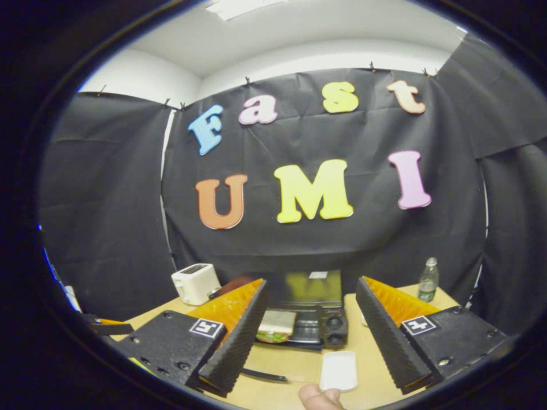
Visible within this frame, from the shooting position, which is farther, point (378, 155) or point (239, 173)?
point (239, 173)

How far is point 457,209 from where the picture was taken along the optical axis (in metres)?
0.55

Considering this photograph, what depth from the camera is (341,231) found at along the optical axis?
76.8cm

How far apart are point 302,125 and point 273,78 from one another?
489 millimetres

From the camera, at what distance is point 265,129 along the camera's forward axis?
92.4cm

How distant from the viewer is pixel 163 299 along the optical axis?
781mm

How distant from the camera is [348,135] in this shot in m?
0.78

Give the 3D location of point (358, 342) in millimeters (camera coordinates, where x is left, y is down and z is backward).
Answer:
(-204, 419, -317)

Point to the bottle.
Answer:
(428,279)

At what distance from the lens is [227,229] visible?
88.7 centimetres

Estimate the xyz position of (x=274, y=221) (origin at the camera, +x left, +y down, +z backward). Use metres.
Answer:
(-0.003, 0.085, -0.855)

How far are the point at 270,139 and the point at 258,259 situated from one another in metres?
0.68

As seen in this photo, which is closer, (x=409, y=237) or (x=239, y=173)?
(x=409, y=237)

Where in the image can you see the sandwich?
(277,326)

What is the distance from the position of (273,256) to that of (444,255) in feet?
2.80

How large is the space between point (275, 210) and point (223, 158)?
439 millimetres

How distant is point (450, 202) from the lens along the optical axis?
0.57 m

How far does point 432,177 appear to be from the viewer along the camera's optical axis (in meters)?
0.61

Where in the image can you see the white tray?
(338, 370)

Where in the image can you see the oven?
(307,319)

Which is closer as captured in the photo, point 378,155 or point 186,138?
point 378,155
